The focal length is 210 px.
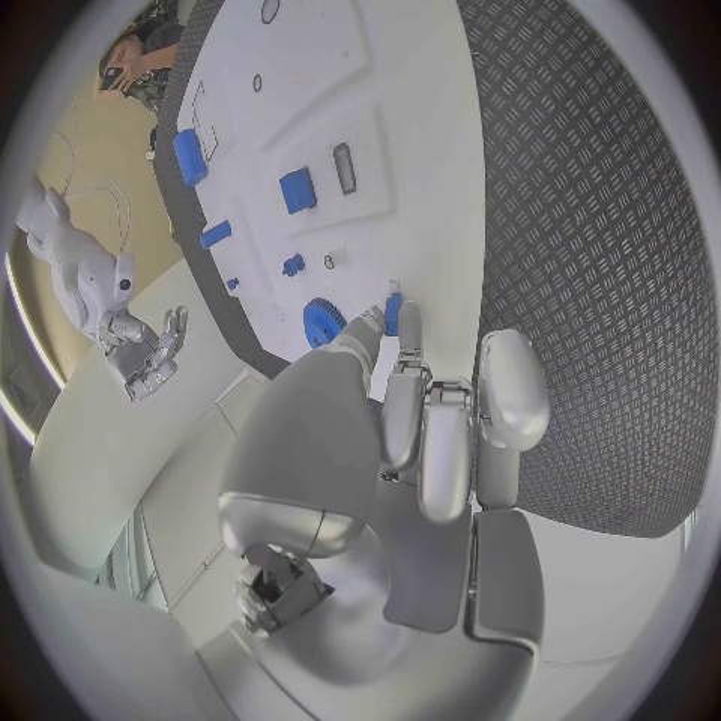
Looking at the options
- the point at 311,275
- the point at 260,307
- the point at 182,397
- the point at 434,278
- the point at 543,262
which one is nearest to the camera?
the point at 543,262

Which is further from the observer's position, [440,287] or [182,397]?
[182,397]

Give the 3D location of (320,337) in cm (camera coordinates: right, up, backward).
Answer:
(-4.3, 2.1, -19.7)

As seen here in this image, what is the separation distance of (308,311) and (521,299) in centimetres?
18.0

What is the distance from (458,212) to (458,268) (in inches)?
1.05

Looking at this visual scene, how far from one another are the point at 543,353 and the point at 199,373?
71.34 inches

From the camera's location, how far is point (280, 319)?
27.2 cm

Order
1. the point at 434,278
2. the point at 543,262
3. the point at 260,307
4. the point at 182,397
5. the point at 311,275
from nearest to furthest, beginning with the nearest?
the point at 543,262
the point at 434,278
the point at 311,275
the point at 260,307
the point at 182,397

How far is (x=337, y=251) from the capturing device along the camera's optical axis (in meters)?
0.15

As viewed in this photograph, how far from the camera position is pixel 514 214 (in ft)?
0.25

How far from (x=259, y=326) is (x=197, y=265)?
1.014ft

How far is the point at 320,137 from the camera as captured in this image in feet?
0.32

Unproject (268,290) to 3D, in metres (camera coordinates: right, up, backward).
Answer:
(-0.127, 0.077, -0.246)

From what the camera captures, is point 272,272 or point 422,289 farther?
point 272,272

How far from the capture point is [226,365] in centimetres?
146.2

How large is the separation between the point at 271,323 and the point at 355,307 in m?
0.18

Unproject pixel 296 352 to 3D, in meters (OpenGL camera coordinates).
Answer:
(-0.101, 0.014, -0.294)

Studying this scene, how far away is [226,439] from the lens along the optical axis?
4.124 ft

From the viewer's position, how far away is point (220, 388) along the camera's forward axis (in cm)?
145.8

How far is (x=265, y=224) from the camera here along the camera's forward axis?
174mm

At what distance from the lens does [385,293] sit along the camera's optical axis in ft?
0.49

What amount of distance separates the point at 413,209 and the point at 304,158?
0.08m

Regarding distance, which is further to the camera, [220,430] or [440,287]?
[220,430]
